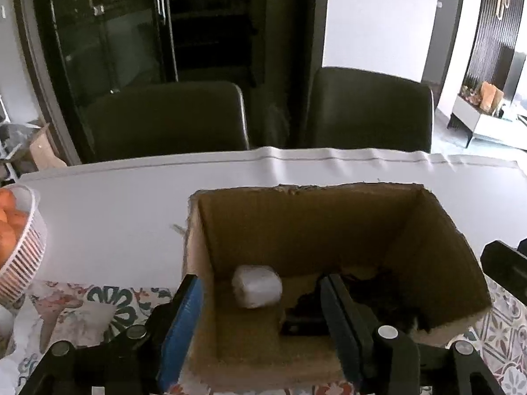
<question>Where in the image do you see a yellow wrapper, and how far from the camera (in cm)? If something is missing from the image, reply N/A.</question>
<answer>N/A</answer>
